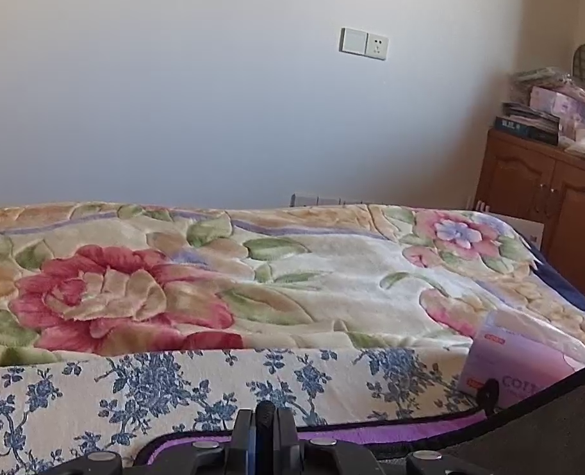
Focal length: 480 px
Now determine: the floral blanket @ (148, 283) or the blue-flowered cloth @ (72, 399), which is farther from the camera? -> floral blanket
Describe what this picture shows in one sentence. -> A room with a bed covered in flowery fabrics, a pink package on the right, a plain pale wall behind, and a wooden cabinet with items piled on top in the corner.
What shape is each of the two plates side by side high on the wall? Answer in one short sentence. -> Each plate is roughly square.
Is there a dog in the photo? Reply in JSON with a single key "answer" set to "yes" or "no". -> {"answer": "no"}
